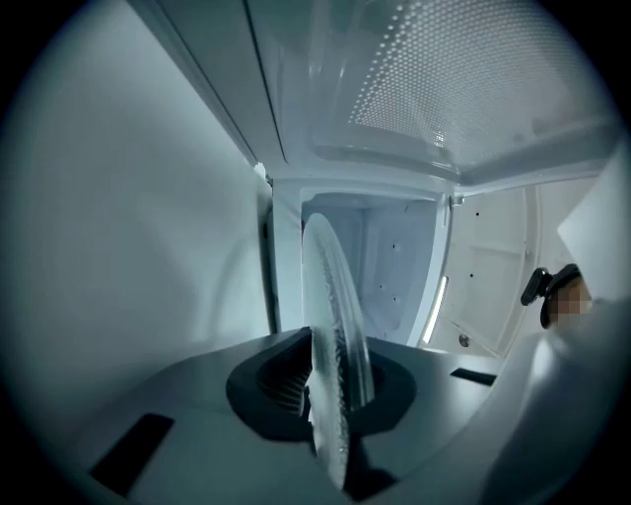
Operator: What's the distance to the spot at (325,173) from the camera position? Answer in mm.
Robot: 121
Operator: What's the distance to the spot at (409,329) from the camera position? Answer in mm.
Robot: 206
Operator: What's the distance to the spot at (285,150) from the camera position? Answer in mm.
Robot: 88
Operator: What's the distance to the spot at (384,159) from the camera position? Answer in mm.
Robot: 97
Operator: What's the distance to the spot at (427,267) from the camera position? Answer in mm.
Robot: 182
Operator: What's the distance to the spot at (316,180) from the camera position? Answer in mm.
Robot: 135
